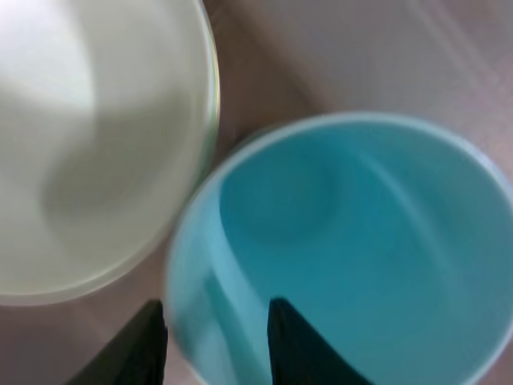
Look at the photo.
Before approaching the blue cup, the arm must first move 2 inches right and 0 inches up.
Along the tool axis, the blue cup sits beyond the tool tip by 2 inches.
